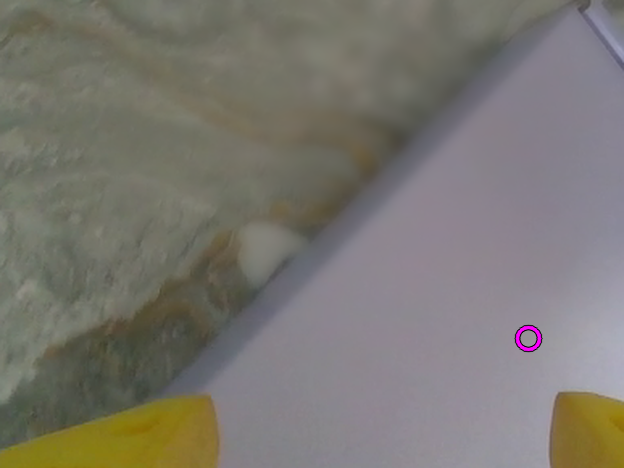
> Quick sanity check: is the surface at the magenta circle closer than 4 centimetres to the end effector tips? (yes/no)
no
